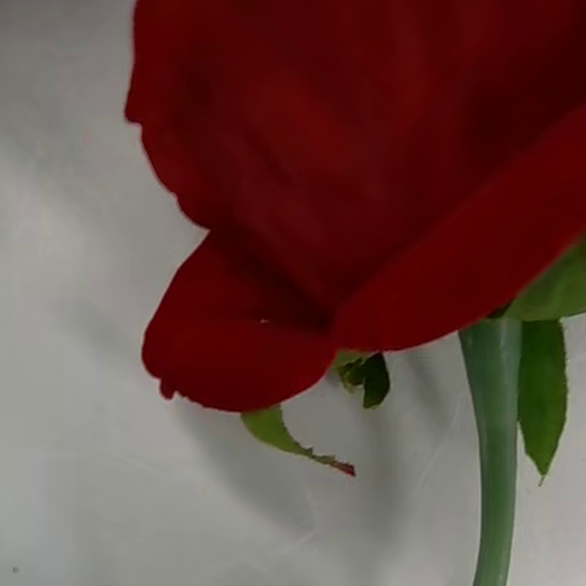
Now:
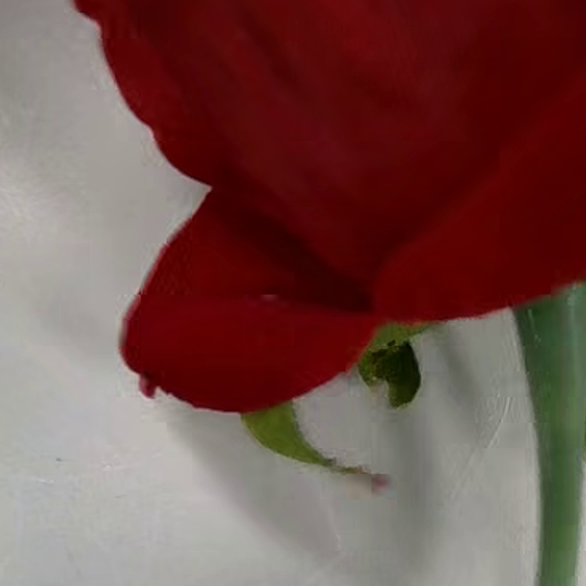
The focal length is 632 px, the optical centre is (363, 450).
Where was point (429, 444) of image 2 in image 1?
[395, 438]
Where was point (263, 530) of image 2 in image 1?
[249, 506]
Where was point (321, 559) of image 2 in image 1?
[298, 533]
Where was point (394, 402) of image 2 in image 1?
[366, 401]
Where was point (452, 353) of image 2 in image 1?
[417, 361]
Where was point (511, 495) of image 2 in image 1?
[462, 485]
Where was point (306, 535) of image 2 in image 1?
[286, 511]
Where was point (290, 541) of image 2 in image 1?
[272, 516]
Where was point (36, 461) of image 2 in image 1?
[54, 438]
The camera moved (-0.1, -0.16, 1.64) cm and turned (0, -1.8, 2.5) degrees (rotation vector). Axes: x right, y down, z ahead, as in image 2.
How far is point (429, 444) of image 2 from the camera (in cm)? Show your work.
In image 1: (395, 438)
Lens distortion: small
Corrected for the turn = (395, 438) rotated by (0, 1.8, -2.5) degrees = (414, 436)
Parallax in x = 414 - 429 = -15 px
Pixels from centre = 414 - 363 = 51 px
Depth = (focal length * move right - pixels from centre * move ahead) / parallax = (632 * (-0.1) - 51 * 1.64) / (-15) = (-63.2 - 83.64) / (-15) = -146.84 / (-15) = 9.8 cm
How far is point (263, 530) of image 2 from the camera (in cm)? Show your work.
In image 1: (249, 506)
Lens distortion: small
Corrected for the turn = (249, 506) rotated by (0, 1.8, -2.5) degrees = (272, 510)
Parallax in y = 510 - 530 = -20 px
Pixels from centre = 510 - 450 = 60 px
Depth = (focal length * move down - pixels from centre * move ahead) / parallax = (632 * (-0.16) - 60 * 1.64) / (-20) = (-101.12 - 98.4) / (-20) = -199.52 / (-20) = 10.0 cm
